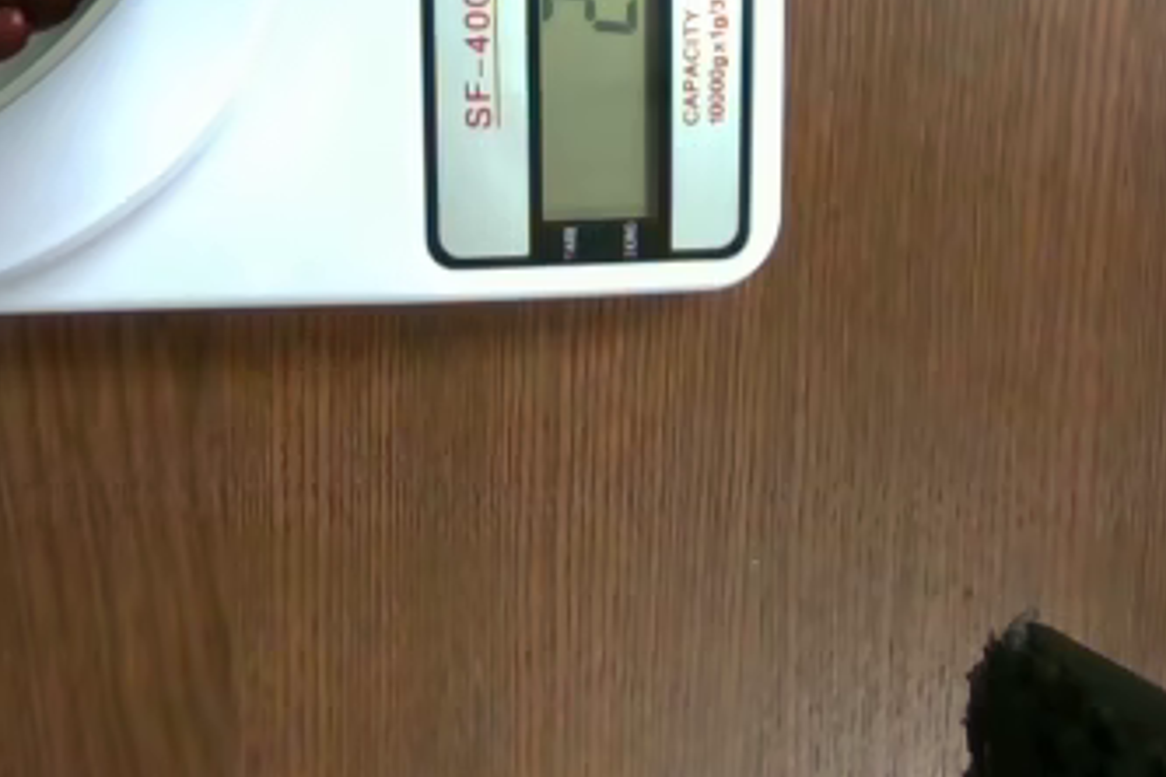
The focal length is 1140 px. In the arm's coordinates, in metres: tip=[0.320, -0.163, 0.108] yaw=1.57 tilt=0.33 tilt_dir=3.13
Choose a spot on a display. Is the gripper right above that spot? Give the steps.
Display: pixel (597, 155)
Going straight down, the gripper lands at: (456, 378)
Gap right in the picture ≈ 0.023 m
Gap up in the picture ≈ 0.042 m
Picture right, in the arm's axes = (cos(yaw), sin(yaw)) = (cos(1.57), sin(1.57)) = (0.001, 1.000)
Picture up, in the arm's axes = (-sin(yaw), cos(yaw)) = (-1.000, 0.001)
Move = gap right * picture right + gap up * picture up = 0.023 * (0.001, 1.000) + 0.042 * (-1.000, 0.001) = (-0.042, 0.023) m
Target = tip + move = (0.320, -0.163) + (-0.042, 0.023) = (0.278, -0.140) m
Length of the move = sqrt((-0.042)^2 + 0.023^2) = 0.048 m
Lined up (within 0.02 m)? 0.048 >= 0.02, so no
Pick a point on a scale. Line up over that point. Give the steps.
Scale: pixel (411, 96)
Going straight down, the gripper lands at: (456, 378)
Gap right in the picture ≈ -0.008 m
Gap up in the picture ≈ 0.052 m
Picture right, in the arm's axes = (cos(yaw), sin(yaw)) = (cos(1.57), sin(1.57)) = (0.001, 1.000)
Picture up, in the arm's axes = (-sin(yaw), cos(yaw)) = (-1.000, 0.001)
Move = gap right * picture right + gap up * picture up = -0.008 * (0.001, 1.000) + 0.052 * (-1.000, 0.001) = (-0.052, -0.008) m
Target = tip + move = (0.320, -0.163) + (-0.052, -0.008) = (0.268, -0.171) m
Length of the move = sqrt((-0.052)^2 + (-0.008)^2) = 0.053 m
Already lined up (within 0.02 m)? 0.053 >= 0.02, so no
